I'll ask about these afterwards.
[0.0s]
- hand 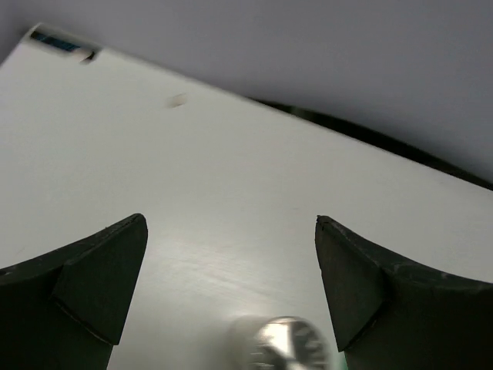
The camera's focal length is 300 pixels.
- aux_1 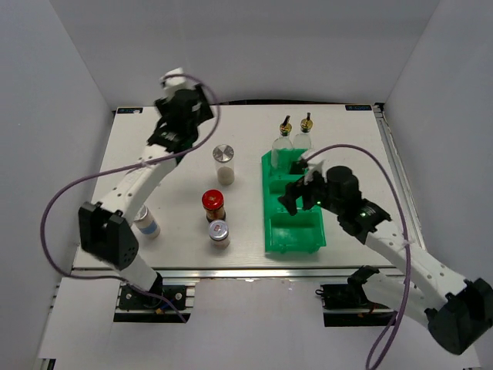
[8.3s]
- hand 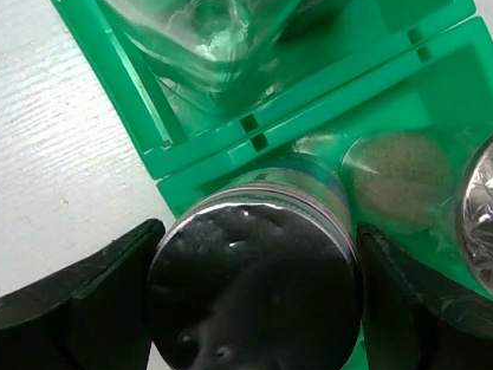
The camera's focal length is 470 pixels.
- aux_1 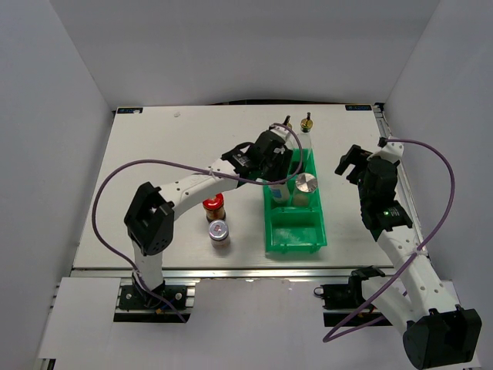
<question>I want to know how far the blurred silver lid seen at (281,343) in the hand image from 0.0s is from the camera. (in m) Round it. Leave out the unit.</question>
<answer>0.26</answer>
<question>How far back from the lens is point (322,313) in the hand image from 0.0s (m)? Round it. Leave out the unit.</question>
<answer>0.43</answer>
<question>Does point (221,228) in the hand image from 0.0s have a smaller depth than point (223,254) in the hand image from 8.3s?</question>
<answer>No</answer>
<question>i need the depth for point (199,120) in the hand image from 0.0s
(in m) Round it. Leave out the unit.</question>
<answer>0.51</answer>
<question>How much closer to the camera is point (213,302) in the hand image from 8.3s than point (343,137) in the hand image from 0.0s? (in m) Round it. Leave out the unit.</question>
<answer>0.45</answer>
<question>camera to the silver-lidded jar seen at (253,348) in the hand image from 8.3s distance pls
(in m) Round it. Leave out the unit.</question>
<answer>0.11</answer>
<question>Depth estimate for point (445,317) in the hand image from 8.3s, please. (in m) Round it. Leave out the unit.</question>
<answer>0.07</answer>
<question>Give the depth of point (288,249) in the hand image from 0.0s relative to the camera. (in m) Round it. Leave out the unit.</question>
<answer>0.46</answer>
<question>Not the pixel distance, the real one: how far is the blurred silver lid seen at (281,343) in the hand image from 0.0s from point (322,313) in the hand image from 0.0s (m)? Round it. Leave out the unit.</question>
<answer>0.19</answer>
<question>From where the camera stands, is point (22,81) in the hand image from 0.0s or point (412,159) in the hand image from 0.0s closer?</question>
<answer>point (22,81) in the hand image from 0.0s</answer>
